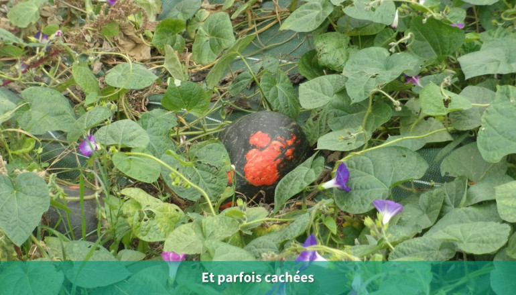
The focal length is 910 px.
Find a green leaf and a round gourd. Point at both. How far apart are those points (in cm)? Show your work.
Green leaf: pixel (377, 176), depth ≈ 146.0 cm
Round gourd: pixel (264, 150), depth ≈ 166.5 cm
Difference in the image plane ≈ 18.4 cm
Depth difference = 166.5 - 146.0 = 20.5 cm
Straight-line distance = √(difference in the image plane² + depth difference²) = √(18.4² + 20.5²) = 27.5 cm
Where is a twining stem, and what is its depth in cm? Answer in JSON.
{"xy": [391, 143], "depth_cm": 151.5}
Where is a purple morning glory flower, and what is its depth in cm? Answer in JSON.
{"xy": [339, 179], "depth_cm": 145.2}
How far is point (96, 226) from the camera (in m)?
1.578
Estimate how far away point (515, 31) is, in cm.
166.1
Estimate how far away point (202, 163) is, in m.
1.602
